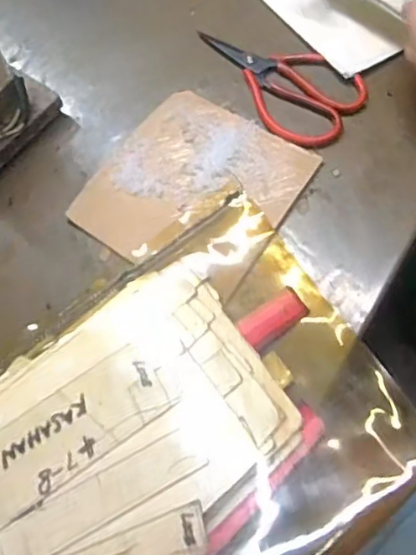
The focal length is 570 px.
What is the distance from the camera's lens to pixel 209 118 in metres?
0.50

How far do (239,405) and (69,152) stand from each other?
0.27 metres

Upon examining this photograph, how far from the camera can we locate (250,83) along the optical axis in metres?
0.51

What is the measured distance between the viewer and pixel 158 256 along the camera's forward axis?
46.2 centimetres

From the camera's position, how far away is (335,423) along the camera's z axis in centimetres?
40.6

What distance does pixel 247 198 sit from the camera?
18.42 inches

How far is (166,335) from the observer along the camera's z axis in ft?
1.40

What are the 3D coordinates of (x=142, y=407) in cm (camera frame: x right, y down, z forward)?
(-3.9, 7.7, 40.7)

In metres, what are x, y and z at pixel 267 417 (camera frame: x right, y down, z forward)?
(0.042, 0.086, 0.406)

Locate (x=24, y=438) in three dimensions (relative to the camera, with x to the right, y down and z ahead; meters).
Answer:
(-0.111, 0.093, 0.412)

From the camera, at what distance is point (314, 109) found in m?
0.49

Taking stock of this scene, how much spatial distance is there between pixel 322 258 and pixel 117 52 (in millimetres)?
299

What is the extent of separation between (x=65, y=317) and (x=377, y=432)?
0.24 metres

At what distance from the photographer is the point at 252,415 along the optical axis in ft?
1.33

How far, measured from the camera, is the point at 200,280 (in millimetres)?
444

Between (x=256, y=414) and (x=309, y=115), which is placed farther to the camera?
(x=309, y=115)

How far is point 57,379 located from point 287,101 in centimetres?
29.0

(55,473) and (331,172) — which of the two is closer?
(55,473)

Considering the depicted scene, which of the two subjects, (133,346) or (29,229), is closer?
(133,346)

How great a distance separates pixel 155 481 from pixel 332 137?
0.29 metres

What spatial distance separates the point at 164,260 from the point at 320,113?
190mm
